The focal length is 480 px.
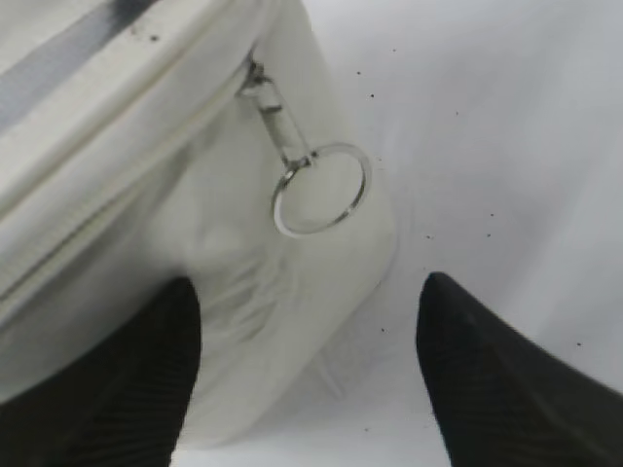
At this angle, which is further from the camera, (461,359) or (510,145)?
(510,145)

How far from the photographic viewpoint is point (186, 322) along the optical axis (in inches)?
4.27

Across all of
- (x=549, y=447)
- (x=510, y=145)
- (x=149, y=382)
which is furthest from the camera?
(x=510, y=145)

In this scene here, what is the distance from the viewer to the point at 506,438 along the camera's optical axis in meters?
0.073

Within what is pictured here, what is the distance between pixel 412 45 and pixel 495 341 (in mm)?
176

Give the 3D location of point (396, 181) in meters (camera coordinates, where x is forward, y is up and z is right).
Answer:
(0.208, 0.015, 0.036)

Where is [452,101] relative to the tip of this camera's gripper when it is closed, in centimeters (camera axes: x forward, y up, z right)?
(9.4, 7.7, 6.3)

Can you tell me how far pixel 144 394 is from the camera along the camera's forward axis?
8.6 centimetres

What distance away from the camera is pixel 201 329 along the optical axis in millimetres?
122

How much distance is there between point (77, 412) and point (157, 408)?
0.027 metres

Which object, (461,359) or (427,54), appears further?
(427,54)

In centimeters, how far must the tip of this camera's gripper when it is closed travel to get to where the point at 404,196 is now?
9.9

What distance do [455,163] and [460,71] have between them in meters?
0.046

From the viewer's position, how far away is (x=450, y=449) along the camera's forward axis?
0.332 ft

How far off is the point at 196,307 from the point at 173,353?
1.7 cm

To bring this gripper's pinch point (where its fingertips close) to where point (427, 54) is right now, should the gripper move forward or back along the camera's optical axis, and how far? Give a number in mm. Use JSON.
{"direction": "forward", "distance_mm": 104}

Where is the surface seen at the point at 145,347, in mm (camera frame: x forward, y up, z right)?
(87, -24, -30)

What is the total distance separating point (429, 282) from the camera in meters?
0.114

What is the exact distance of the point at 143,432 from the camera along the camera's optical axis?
85 mm

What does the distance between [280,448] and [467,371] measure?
11.0 cm

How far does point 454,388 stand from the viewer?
9.7 cm

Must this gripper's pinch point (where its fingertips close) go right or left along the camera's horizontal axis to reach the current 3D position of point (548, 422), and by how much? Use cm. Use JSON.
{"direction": "right", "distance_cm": 3.2}

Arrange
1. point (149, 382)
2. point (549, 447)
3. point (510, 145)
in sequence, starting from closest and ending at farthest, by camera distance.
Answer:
point (549, 447)
point (149, 382)
point (510, 145)

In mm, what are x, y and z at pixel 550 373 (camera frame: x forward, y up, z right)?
(77, -25, 38)

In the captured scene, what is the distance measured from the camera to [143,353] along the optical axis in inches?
3.37

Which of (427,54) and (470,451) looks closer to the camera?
(470,451)

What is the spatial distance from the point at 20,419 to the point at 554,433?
0.070m
